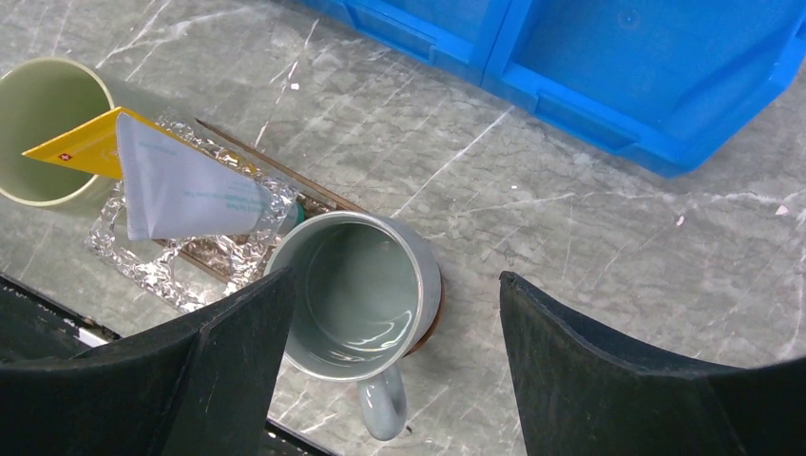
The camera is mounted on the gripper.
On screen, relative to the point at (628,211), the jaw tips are lower.
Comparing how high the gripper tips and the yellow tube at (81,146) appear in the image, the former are lower.
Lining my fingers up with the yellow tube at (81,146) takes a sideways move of 13.6 cm to the left.
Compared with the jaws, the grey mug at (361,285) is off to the left.
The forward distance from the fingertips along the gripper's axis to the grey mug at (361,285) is 7.8 cm.
